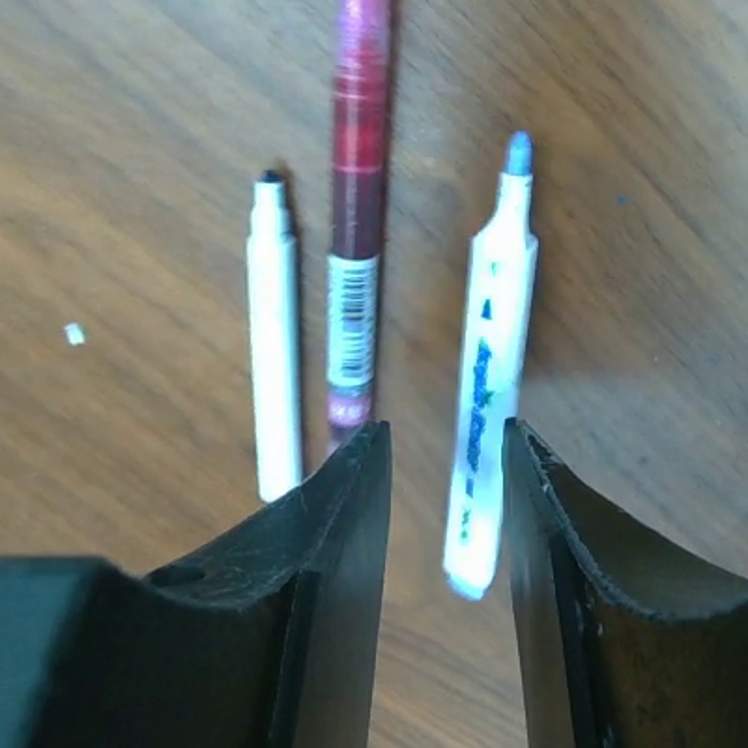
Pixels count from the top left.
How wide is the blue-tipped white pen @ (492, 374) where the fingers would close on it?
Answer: approximately 0.5 in
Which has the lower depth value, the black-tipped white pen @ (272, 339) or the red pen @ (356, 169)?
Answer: the red pen
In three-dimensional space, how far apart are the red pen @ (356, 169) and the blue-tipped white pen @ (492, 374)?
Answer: approximately 2.0 in
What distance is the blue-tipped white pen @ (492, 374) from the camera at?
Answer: approximately 6.1 in
